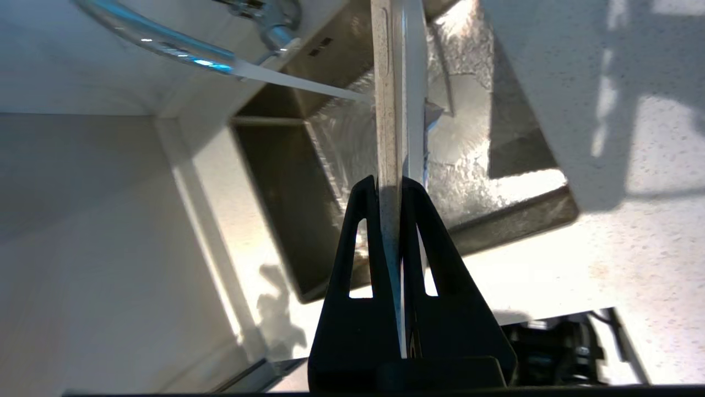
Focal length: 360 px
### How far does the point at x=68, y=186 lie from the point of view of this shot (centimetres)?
69.0

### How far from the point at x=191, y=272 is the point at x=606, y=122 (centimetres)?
80.4

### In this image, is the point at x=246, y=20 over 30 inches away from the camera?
No

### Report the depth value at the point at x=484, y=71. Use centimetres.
61.0

